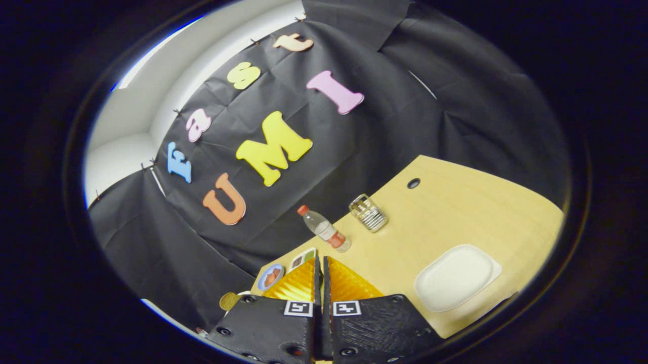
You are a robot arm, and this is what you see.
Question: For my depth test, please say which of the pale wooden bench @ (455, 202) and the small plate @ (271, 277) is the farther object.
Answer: small plate

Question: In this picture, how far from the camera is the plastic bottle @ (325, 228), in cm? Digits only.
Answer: 49.2

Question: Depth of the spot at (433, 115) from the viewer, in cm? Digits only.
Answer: 69.7

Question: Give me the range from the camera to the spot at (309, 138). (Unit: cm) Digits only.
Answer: 79.4

